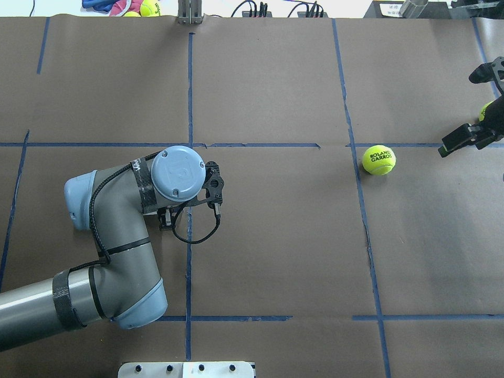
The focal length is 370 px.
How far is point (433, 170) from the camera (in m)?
0.88
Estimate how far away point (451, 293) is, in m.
0.78
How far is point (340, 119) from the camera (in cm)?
92.9
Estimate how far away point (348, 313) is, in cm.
76.3
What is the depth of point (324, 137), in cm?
90.6
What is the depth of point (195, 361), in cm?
71.3
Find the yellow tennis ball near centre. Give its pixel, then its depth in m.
(377, 159), 0.823 m
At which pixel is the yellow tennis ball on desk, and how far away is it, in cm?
(147, 8), 111.6 cm
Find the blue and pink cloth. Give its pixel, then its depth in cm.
(115, 7), 116.6 cm
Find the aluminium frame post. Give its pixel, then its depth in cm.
(190, 11), 99.2 cm
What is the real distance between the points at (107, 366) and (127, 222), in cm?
38.7
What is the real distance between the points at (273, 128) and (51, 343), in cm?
69.1
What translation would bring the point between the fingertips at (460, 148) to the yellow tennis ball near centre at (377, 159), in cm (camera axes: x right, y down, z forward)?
-15.4, 2.0, 4.5
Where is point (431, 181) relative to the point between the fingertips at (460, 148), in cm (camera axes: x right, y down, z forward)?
-0.7, 6.9, 8.5
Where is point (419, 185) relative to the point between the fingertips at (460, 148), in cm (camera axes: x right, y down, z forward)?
-3.7, 7.6, 8.3
